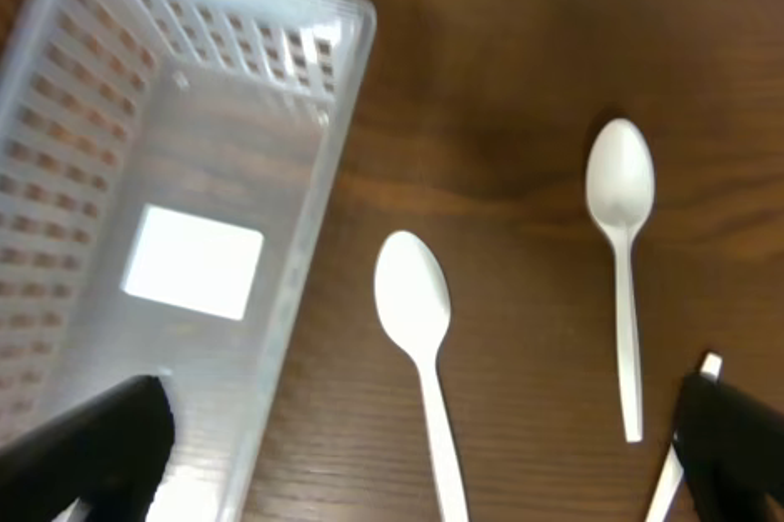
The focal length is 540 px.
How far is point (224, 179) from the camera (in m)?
0.281
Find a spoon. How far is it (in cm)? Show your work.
Position in the image: (619, 160)
Endpoints: (619, 119), (619, 389)
Span in the image = 389 - 119 = 270 px
Actual span ≈ 14.3 cm
Distance from the camera = focal length · actual span / span in the image = 540 · 14.3 / 270 = 28.6 cm
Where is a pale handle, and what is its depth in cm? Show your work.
Position in the image: (629, 379)
Endpoints: (618, 240), (635, 441)
Span in the image = √((635 - 618)² + (441 - 240)²) = 202 px
Actual span ≈ 10.5 cm
Distance from the camera = focal length · actual span / span in the image = 540 · 10.5 / 202 = 28.1 cm
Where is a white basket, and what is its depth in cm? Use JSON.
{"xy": [170, 105], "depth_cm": 28.3}
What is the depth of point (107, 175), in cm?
26.5
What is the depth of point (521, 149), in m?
0.297
